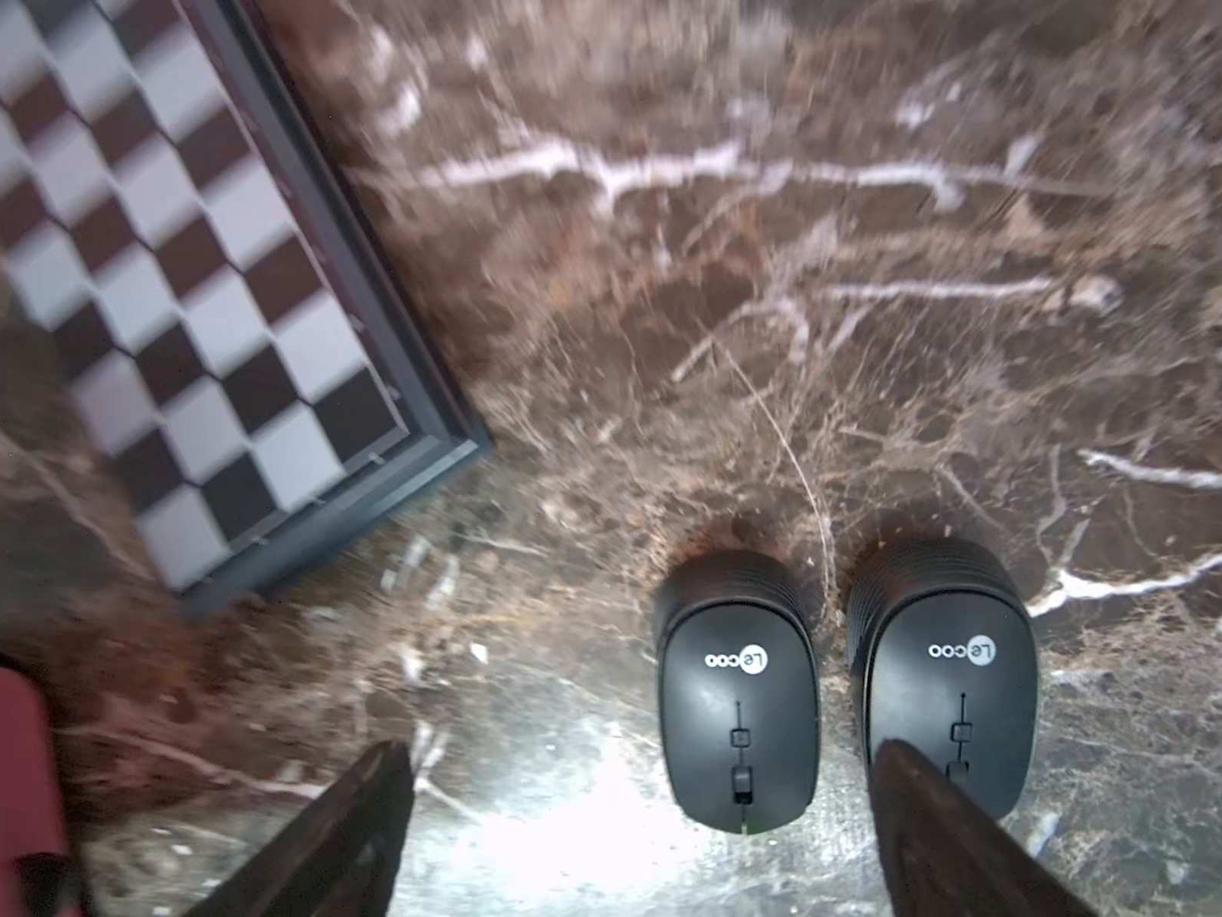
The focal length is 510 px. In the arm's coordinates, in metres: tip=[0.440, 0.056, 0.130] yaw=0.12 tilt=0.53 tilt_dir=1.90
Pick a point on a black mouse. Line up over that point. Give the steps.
Black mouse: pixel (737, 663)
Going straight down, the gripper lands at: (668, 637)
Gap right in the picture ≈ 0.023 m
Gap up in the picture ≈ -0.007 m
Picture right, in the arm's axes = (cos(yaw), sin(yaw)) = (cos(0.12), sin(0.12)) = (0.993, 0.120)
Picture up, in the arm's axes = (-sin(yaw), cos(yaw)) = (-0.120, 0.993)
Move = gap right × picture right + gap up × picture up = 0.023 × (0.993, 0.120) + (-0.007) × (-0.120, 0.993) = (0.024, -0.004) m
Goal = tip + move = (0.440, 0.056) + (0.024, -0.004) = (0.464, 0.052) m
Length of the move = √(0.024² + (-0.004)²) = 0.024 m
Lined up before the move (within 0.02 m)? 0.024 ≥ 0.02, so no
